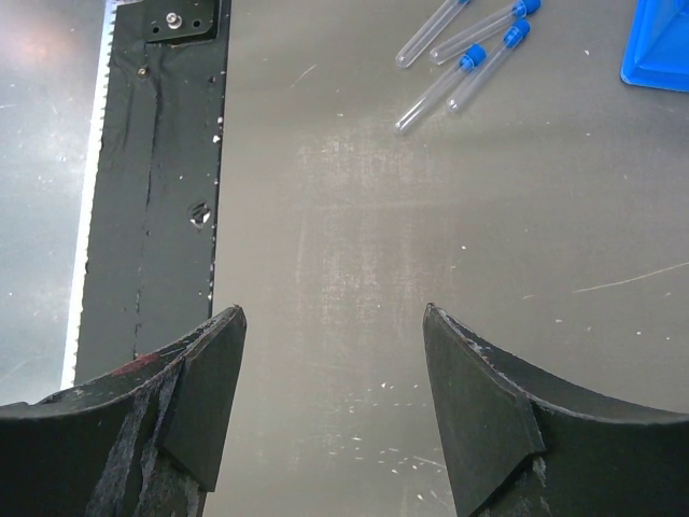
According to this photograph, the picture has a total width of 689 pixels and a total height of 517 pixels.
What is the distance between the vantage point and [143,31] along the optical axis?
0.379 metres

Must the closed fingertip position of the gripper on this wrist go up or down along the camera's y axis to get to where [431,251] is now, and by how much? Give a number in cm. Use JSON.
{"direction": "up", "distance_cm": 2.8}

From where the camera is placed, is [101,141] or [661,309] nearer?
[661,309]

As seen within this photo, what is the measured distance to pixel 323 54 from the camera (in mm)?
347

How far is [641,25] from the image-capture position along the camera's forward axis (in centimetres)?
28.3

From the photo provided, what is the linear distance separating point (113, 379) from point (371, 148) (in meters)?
0.273

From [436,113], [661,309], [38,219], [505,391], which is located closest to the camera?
[505,391]

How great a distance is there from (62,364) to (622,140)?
0.458 m

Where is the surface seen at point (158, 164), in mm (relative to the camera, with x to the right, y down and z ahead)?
(-158, -83, 356)

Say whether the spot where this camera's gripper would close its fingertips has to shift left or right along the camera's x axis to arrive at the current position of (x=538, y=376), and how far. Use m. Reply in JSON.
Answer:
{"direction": "right", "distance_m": 0.045}

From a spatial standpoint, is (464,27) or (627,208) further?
(464,27)

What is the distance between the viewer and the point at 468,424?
0.098 metres

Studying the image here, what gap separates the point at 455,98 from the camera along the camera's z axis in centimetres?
31.7

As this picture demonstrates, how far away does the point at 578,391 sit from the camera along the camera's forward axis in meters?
0.081

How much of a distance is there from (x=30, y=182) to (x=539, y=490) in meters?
0.457

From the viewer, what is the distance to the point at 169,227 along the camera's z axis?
344 millimetres

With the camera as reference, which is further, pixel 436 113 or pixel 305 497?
pixel 436 113

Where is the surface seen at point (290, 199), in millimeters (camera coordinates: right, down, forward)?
(-42, -49, 331)

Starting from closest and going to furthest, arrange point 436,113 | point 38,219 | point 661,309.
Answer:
point 661,309 < point 436,113 < point 38,219

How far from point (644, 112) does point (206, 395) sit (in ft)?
1.092

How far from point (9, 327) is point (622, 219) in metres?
0.488

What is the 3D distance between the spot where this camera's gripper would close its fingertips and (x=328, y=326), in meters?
0.162

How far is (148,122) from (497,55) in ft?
0.963

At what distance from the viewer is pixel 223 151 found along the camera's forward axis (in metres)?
0.350

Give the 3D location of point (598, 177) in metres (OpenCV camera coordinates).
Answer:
(0.175, -0.058, 0.288)

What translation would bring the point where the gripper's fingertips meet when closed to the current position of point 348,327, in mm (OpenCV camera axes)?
(7, 27, 156)

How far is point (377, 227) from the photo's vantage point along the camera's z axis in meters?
0.313
